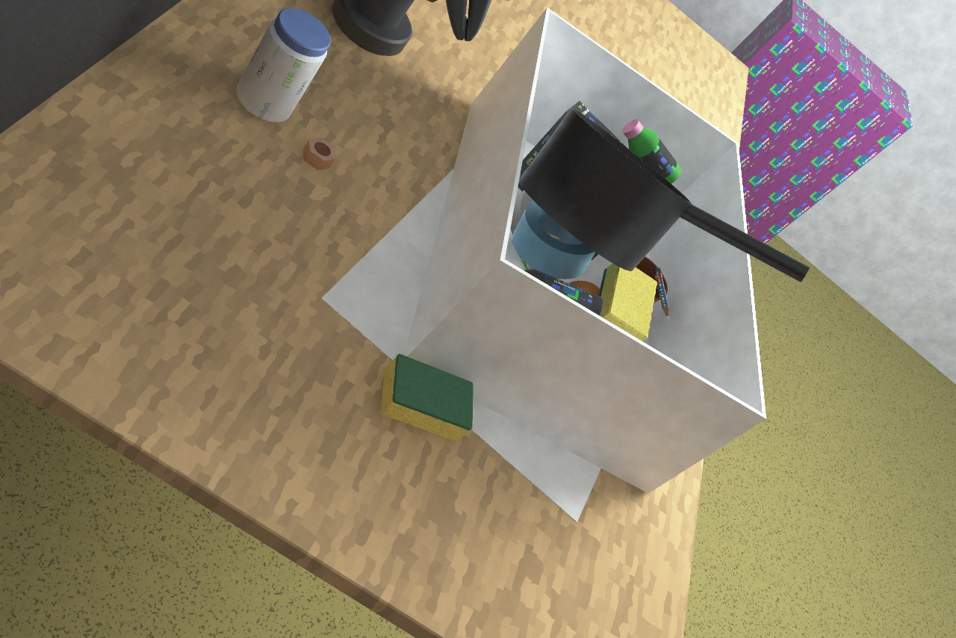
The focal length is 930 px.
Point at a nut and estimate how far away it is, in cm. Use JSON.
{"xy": [319, 153], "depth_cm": 130.5}
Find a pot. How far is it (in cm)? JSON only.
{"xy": [622, 199], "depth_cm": 113.4}
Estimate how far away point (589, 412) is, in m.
1.19
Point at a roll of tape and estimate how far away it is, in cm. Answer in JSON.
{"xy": [548, 248], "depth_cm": 127.2}
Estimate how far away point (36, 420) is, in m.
1.85
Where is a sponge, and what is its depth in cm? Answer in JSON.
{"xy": [627, 299], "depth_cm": 126.8}
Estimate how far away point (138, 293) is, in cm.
101.2
